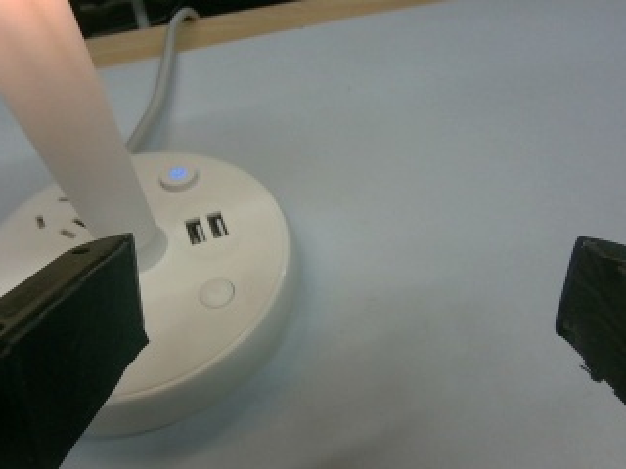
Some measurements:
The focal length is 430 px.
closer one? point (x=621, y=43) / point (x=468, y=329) point (x=468, y=329)
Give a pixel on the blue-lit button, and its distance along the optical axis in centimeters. (x=178, y=176), 17.9 cm
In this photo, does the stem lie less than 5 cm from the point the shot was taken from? no
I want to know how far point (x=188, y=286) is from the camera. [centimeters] 14.7
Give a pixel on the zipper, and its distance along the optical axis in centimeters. can't see any zipper
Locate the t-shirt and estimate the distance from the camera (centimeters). t-shirt not found
